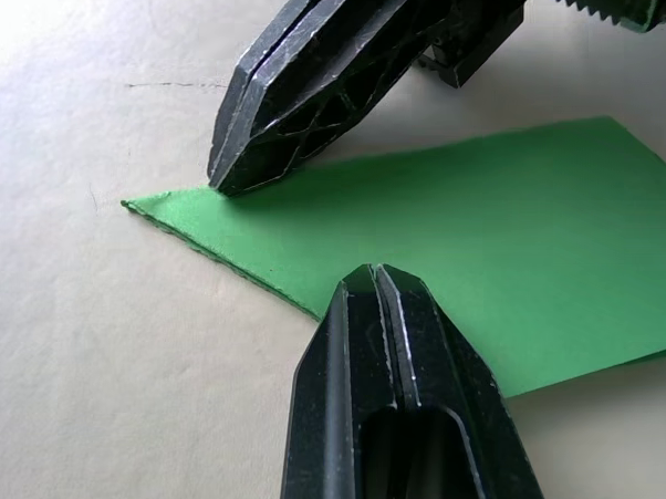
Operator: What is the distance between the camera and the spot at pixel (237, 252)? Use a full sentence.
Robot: The camera is separated from the spot at pixel (237, 252) by 0.104 m.
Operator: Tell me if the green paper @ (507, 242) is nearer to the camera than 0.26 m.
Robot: Yep
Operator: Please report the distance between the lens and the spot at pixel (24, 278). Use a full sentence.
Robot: From the viewpoint of this photo, the spot at pixel (24, 278) is 0.103 m away.
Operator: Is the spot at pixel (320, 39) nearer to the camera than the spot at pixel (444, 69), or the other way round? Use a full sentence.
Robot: Of the two, the spot at pixel (444, 69) and the spot at pixel (320, 39), the one nearest the camera is the spot at pixel (320, 39).
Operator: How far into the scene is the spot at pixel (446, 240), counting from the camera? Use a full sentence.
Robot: By my estimate, the spot at pixel (446, 240) is 0.108 m from the camera.
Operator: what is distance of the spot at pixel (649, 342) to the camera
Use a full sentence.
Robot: Relative to the camera, the spot at pixel (649, 342) sits at a depth of 0.097 m.
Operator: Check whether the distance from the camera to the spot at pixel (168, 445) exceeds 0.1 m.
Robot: Nope
